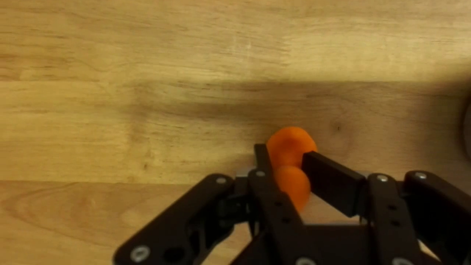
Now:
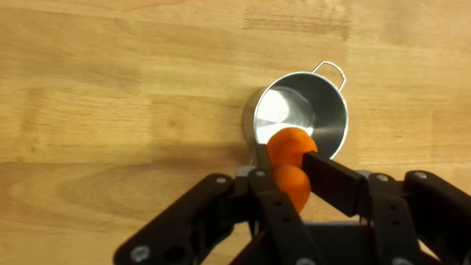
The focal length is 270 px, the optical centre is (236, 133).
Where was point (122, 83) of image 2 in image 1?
[260, 67]
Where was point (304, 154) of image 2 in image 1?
on the gripper
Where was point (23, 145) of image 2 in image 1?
[134, 161]
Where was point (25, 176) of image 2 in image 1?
[139, 200]
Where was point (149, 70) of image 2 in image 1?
[301, 42]
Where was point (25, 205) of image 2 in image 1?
hidden
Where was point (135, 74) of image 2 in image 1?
[280, 51]
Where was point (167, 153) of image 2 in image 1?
hidden
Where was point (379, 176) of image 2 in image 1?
on the gripper
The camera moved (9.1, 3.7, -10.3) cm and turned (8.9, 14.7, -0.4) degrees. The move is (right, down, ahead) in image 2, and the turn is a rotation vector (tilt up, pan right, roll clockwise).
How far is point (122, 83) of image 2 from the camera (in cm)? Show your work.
Match in image 1: (260, 67)
Lens distortion: small
Without the rotation = (260, 67) rotated by (-8.9, -14.7, 0.4) degrees = (191, 110)
Shift in x = 191 - 122 = 69 px
Pixels from centre = 191 - 236 = -45 px
Depth = (focal length · move right - pixels from centre · move ahead) / shift = (270 · 9.1 - (-45) · (-10.3)) / 69 = (2457 - 463.5) / 69 = 1993.5 / 69 = 28.9 cm
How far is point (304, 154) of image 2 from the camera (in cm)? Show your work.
Match in image 1: it moves with the camera, so can't triangulate
Estimated depth ≈ 16.1 cm
